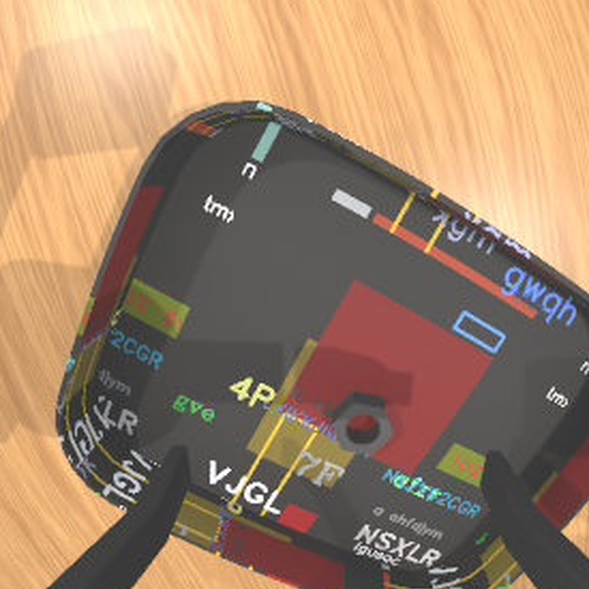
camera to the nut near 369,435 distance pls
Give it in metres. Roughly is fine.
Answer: 0.17 metres
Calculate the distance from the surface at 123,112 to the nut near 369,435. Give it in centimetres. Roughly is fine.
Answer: 14 centimetres
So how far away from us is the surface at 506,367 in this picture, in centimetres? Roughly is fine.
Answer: 16 centimetres
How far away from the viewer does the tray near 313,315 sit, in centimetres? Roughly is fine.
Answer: 16 centimetres
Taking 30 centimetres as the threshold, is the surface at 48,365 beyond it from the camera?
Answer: no
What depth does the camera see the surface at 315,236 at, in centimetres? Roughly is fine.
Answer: 16 centimetres
